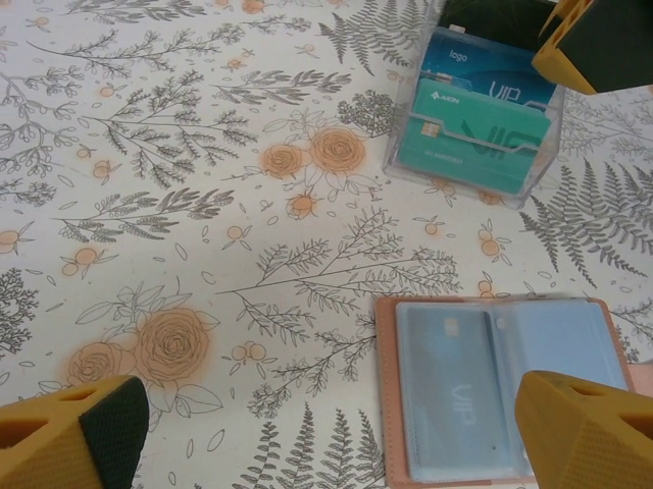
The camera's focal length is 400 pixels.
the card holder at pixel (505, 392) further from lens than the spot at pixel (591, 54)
yes

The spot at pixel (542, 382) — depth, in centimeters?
8.3 cm

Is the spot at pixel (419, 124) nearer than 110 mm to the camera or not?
no

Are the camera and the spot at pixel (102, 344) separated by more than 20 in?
no

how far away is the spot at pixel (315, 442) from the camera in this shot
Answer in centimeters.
21.7 cm

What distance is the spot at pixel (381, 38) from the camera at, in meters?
0.349 m

